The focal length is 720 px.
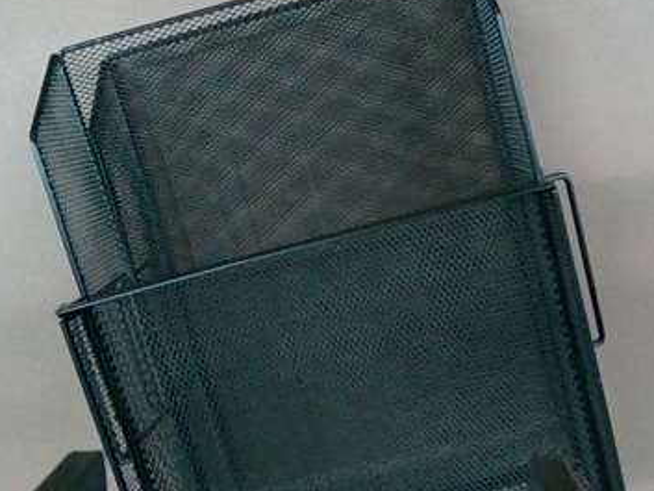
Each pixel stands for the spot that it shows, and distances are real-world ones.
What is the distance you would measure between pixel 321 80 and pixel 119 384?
0.226 m

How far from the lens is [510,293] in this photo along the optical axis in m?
0.473

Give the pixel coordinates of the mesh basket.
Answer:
[332, 378]

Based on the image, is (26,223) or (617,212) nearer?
(617,212)

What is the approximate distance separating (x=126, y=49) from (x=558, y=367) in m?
0.351

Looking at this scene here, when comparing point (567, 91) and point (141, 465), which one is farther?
point (567, 91)

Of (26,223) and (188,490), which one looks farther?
(26,223)

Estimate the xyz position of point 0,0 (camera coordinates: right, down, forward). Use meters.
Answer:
(-0.217, -0.163, 0.481)

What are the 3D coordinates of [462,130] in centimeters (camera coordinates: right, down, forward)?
(9.0, -7.6, 46.9)

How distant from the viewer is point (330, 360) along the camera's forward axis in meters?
0.503

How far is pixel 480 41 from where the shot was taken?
0.451 m

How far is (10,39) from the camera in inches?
19.11

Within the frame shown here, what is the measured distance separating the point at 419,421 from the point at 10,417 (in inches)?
11.60

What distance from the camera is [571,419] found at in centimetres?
44.8

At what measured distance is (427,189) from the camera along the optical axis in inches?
18.89

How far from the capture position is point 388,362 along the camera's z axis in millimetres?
500

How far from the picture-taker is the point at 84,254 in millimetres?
387

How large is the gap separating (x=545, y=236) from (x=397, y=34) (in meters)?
0.169
